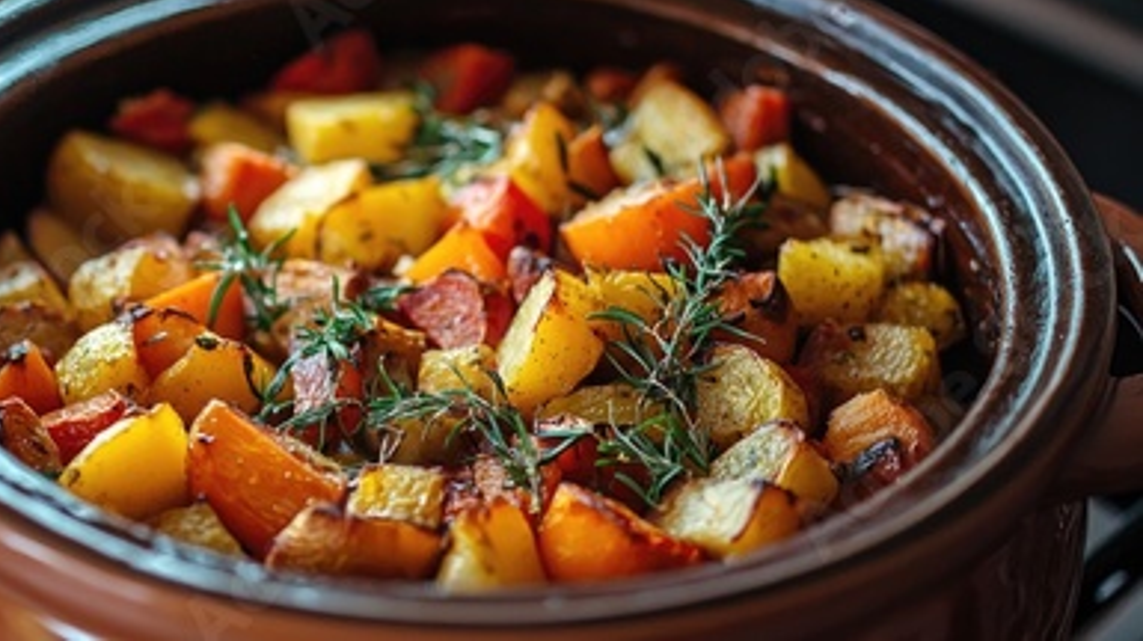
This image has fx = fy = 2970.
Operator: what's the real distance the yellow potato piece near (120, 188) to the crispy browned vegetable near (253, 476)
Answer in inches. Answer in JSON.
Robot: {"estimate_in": 5.5}
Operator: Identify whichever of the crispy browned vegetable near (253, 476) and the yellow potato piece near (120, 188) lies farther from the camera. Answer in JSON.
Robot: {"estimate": "yellow potato piece"}
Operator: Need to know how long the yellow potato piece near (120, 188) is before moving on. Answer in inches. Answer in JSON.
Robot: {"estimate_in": 1.4}
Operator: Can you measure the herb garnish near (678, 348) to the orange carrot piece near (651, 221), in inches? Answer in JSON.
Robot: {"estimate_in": 1.9}
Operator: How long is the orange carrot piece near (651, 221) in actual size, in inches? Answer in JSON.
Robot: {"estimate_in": 1.7}
